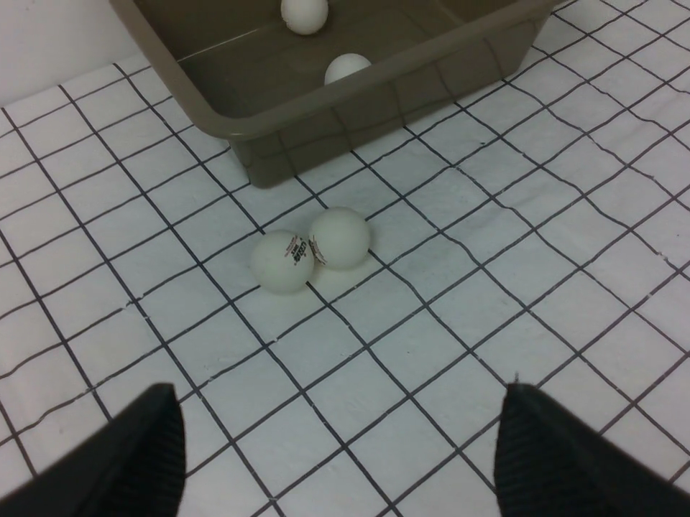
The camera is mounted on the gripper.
The real-world distance between the spot at pixel (474, 236) and the spot at pixel (601, 174) is approximately 11 cm.
distance from the spot at pixel (673, 52) to the spot at pixel (498, 49) is roughly 19 cm
Between the spot at pixel (474, 236) and the spot at pixel (189, 124), the one that comes first in depth is the spot at pixel (474, 236).
Seen from the camera, the spot at pixel (512, 360) lies at a depth of 39 cm.
Going straight from the spot at pixel (189, 124) to the spot at pixel (565, 168) covers 29 cm.
